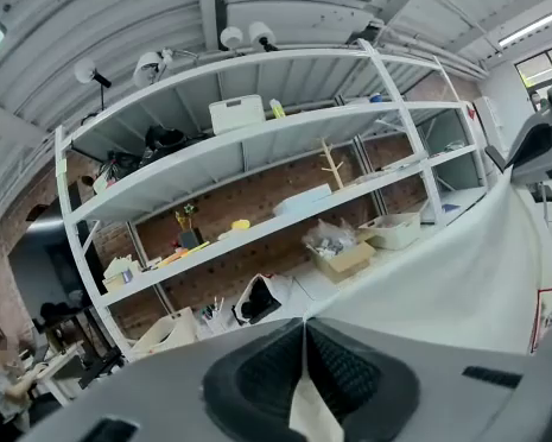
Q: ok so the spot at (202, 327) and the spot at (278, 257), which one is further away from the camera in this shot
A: the spot at (278, 257)
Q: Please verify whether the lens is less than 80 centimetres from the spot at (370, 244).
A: no
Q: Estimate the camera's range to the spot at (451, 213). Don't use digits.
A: ninety-two centimetres
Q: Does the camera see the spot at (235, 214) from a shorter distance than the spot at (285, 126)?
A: no
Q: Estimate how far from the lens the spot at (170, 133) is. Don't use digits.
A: sixty-six centimetres
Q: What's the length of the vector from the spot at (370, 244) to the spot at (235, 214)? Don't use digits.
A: ninety-eight centimetres
